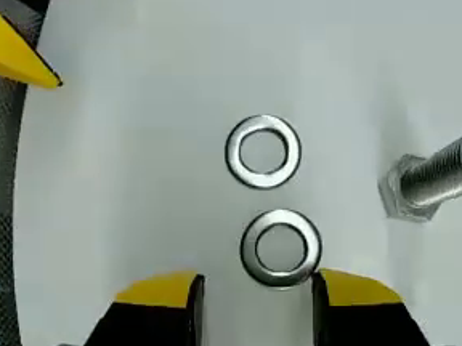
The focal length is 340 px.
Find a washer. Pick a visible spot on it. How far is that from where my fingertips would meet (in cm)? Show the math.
Where the fingertips would meet: pixel (270, 263), depth ≈ 12.8 cm
Washer: pixel (267, 221), depth ≈ 14.8 cm
Ahead = object depth - fingertip depth = 14.8 - 12.8 = 2.0 cm
Right of the fingertips ≈ 0.0 cm
Down from the fingertips ≈ -1.2 cm
Total distance = √(ahead² + right² + down²) = √(2.0² + 0.0² + (-1.2)²) = 2.3 cm
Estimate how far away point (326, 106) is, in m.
0.167
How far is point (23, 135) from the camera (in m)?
0.171
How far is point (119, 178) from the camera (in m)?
0.160
